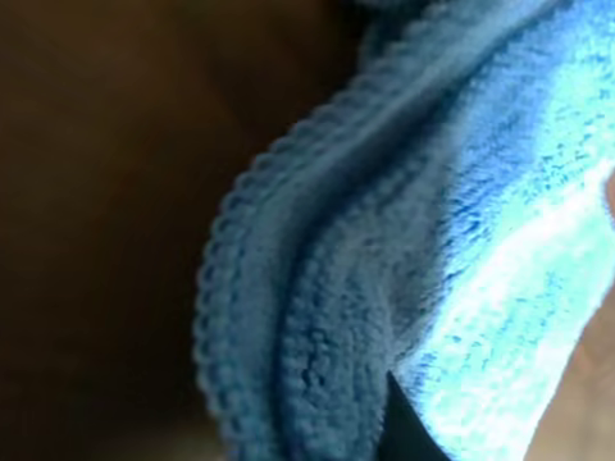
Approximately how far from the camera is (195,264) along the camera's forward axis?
0.263 feet

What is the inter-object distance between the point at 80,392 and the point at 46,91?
47 mm

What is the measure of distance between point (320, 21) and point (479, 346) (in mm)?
97

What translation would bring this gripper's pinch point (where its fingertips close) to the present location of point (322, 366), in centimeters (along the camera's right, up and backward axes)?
(-0.4, 1.1, 2.5)

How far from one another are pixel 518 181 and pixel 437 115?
2.9 centimetres

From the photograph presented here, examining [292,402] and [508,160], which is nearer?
[292,402]

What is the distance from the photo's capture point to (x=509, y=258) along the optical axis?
0.108 meters

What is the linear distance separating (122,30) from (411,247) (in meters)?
0.066

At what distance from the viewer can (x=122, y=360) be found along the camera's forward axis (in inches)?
2.94

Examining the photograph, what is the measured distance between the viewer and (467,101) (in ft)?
0.275

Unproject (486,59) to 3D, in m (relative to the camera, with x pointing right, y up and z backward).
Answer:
(0.036, 0.035, -0.082)

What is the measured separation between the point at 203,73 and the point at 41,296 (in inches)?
1.72

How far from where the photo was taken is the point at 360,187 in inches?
3.18

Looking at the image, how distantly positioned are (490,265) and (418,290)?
24mm

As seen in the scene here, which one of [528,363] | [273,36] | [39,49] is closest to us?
[39,49]

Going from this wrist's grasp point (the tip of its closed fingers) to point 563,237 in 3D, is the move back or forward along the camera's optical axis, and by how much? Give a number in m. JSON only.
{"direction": "forward", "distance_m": 0.023}

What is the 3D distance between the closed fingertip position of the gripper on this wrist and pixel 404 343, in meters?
0.018

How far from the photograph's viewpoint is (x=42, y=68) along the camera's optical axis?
0.059 metres

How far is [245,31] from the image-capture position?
77 millimetres

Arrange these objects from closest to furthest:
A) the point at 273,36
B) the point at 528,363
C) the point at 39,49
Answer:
the point at 39,49
the point at 273,36
the point at 528,363

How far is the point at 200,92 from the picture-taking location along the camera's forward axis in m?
0.074

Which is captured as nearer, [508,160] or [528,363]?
[508,160]

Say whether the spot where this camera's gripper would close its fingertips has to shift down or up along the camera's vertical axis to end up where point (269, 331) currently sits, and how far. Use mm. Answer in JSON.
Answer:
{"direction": "up", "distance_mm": 17}

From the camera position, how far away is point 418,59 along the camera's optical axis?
75mm

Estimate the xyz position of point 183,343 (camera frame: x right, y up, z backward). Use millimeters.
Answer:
(-24, -22, -82)

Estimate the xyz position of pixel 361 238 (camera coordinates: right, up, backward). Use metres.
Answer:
(0.011, -0.002, -0.081)
